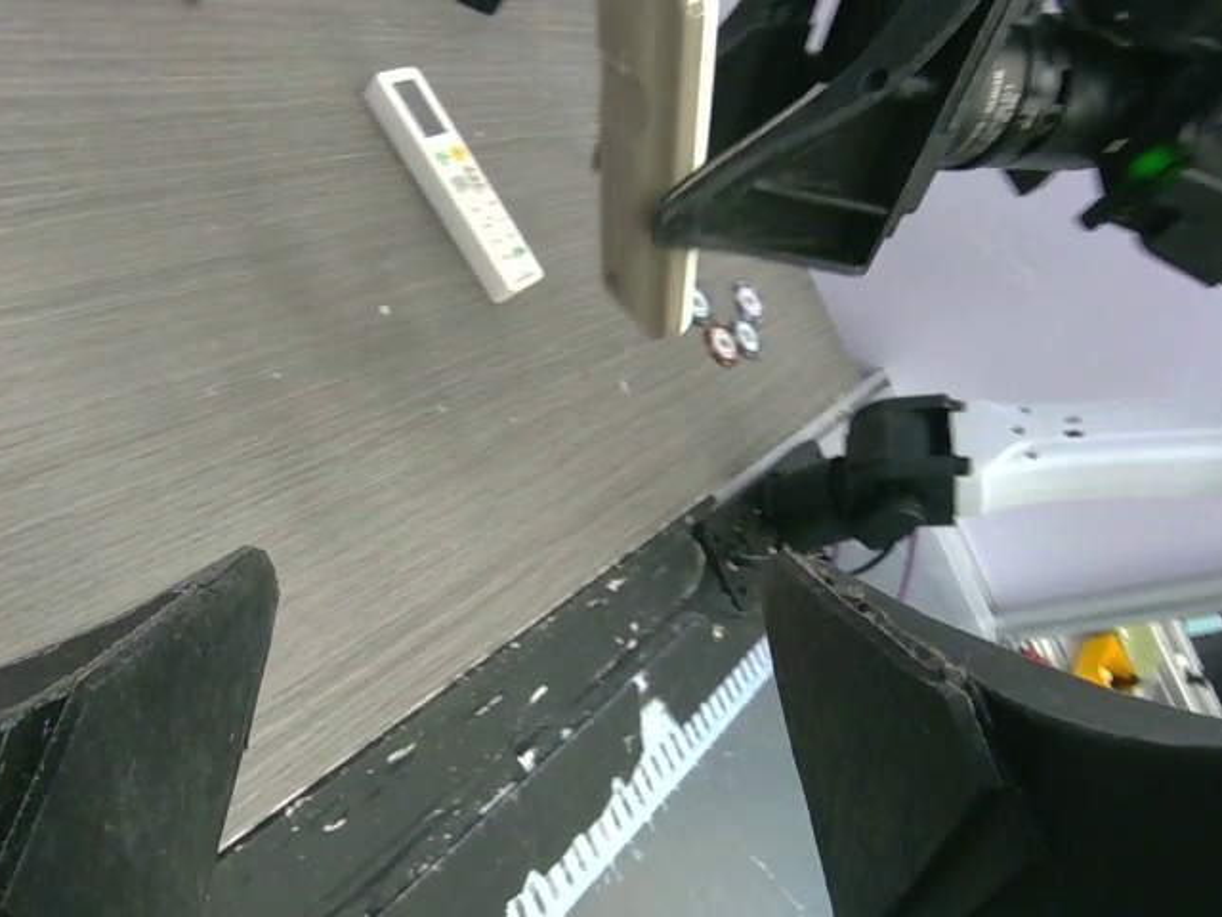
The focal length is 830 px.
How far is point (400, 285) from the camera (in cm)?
46.7
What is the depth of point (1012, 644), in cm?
84.9
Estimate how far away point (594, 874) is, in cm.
42.9
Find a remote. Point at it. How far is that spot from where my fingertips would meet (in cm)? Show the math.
Where the fingertips would meet: pixel (530, 562), depth ≈ 14.9 cm
Remote: pixel (409, 113), depth ≈ 48.7 cm
Forward = object depth - fingertip depth = 48.7 - 14.9 = 33.8 cm
Right of the fingertips ≈ -7.9 cm
Down from the fingertips ≈ -22.4 cm
Total distance = sqrt(forward^2 + right^2 + down^2) = sqrt(33.8^2 + (-7.9)^2 + (-22.4)^2) = 41.3 cm
